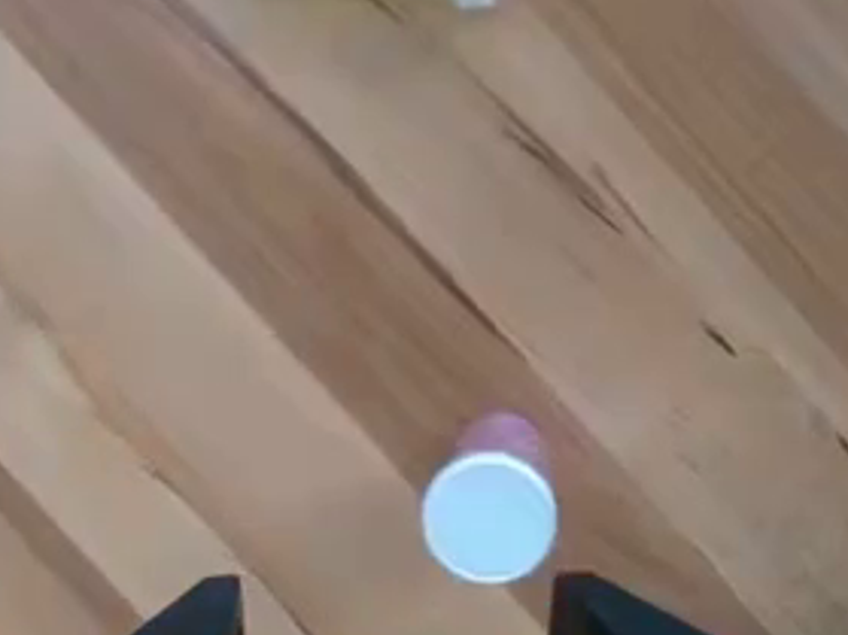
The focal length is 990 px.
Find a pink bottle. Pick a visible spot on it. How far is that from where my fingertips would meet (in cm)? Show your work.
Where the fingertips would meet: pixel (416, 610), depth ≈ 10.9 cm
Pink bottle: pixel (487, 514), depth ≈ 20.0 cm
Forward = object depth − fingertip depth = 20.0 − 10.9 = 9.1 cm
Right of the fingertips ≈ 2.3 cm
Down from the fingertips ≈ -0.4 cm
Distance = √(forward² + right² + down²) = √(9.1² + 2.3² + (-0.4)²) = 9.4 cm
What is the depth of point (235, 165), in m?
0.253
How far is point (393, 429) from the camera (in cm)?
26.1
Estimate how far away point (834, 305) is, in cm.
23.1
